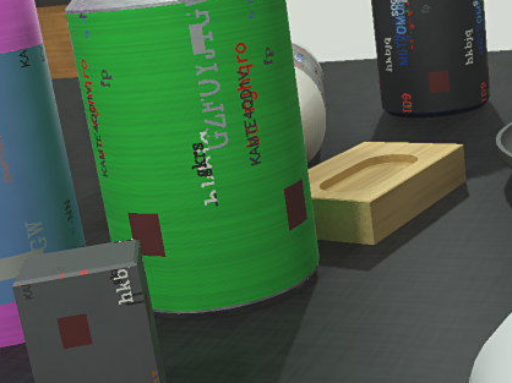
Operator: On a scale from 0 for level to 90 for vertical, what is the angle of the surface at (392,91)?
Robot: approximately 90°
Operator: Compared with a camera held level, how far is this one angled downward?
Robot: approximately 15°
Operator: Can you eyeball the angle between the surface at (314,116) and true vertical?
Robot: approximately 5°
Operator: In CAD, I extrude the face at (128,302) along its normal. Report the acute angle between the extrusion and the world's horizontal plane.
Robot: approximately 0°
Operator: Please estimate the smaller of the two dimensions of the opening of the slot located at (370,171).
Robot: approximately 2.7 centimeters
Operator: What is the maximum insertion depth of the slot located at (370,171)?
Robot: approximately 0.4 centimeters
